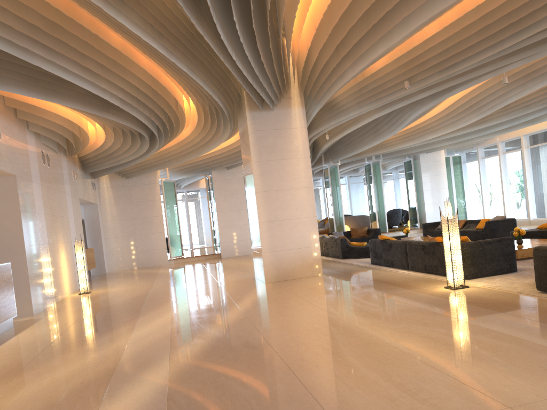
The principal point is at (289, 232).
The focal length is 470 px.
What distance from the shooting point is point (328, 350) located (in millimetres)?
4390

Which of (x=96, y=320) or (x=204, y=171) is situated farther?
(x=204, y=171)

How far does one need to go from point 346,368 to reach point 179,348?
2.07 metres

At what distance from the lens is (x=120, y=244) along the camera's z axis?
725 inches

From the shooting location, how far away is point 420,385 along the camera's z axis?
3.30m

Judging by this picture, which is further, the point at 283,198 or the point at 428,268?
the point at 283,198

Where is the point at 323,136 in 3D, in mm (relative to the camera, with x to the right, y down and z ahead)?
(1094, -3083, 15214)

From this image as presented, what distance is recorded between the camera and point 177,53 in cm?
634

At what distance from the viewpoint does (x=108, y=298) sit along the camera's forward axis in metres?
10.2

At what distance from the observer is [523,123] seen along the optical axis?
630 inches

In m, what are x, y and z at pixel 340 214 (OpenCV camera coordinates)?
(2.23, -0.77, 20.82)

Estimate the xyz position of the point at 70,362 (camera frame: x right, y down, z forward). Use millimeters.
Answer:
(-2318, 1375, 5012)

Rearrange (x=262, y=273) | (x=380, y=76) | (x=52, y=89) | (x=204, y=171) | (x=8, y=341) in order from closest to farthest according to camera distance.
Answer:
(x=8, y=341) → (x=52, y=89) → (x=380, y=76) → (x=262, y=273) → (x=204, y=171)

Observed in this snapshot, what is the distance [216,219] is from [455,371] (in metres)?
16.7

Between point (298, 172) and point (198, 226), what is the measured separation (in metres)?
17.4

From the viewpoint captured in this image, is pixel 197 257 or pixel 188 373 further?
pixel 197 257

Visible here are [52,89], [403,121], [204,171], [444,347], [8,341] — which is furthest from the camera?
[204,171]

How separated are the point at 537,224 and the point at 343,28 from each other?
47.4 feet

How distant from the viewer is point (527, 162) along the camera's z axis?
18.3 meters

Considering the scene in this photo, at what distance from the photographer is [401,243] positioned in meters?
9.29

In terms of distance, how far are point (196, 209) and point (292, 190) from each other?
1732cm

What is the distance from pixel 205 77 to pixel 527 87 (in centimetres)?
728

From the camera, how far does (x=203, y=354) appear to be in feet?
15.5
